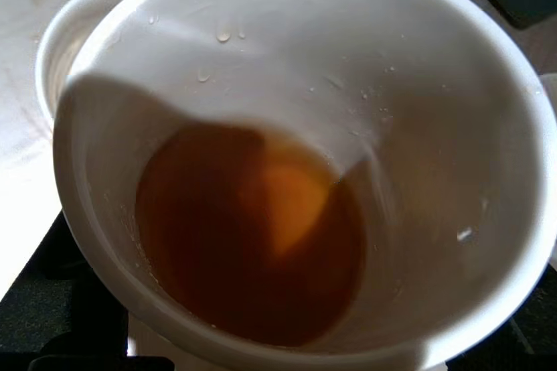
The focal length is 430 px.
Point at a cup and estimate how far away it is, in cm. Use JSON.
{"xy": [304, 37], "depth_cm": 8.4}
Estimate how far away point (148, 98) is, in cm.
8.0
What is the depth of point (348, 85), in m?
0.089
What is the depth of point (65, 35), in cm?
18.8
